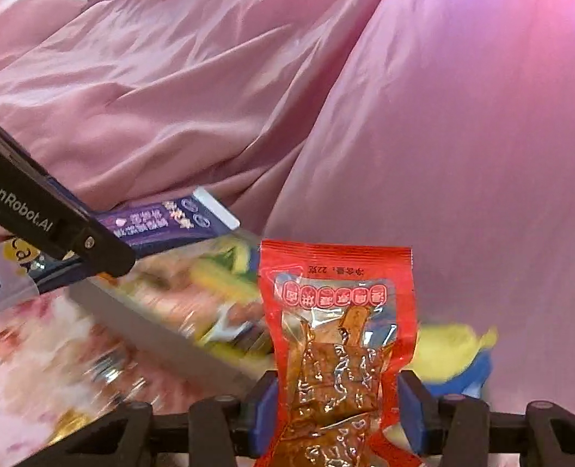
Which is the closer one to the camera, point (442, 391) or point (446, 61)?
point (442, 391)

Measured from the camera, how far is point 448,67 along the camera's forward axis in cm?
43.0

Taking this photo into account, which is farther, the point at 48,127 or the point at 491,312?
the point at 491,312

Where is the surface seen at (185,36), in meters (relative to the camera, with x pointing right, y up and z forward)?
(-0.182, 0.339, 0.620)

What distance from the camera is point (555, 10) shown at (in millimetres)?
403

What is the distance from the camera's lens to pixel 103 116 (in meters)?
0.445

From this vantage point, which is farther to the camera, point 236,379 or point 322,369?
point 236,379

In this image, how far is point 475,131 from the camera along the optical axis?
0.447m

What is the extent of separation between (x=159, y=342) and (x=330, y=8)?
549 millimetres

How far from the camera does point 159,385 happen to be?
0.928 ft

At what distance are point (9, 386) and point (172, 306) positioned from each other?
0.529 feet

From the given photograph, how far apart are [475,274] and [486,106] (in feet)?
0.710

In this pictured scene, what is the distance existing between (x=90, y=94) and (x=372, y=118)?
342 mm

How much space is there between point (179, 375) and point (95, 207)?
21.6 centimetres

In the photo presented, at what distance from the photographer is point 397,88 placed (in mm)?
447

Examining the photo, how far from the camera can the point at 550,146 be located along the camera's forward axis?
0.438m

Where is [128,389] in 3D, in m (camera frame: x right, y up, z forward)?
(-0.126, -0.116, 0.277)

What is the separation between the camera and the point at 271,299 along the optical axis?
0.163 metres

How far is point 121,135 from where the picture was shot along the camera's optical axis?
43.4 centimetres

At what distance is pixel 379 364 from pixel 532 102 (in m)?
0.462

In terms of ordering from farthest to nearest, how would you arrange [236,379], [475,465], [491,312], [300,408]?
[491,312] → [236,379] → [300,408] → [475,465]

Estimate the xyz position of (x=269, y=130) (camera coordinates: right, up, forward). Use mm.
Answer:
(-25, 136, 522)

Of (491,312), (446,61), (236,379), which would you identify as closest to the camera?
(236,379)
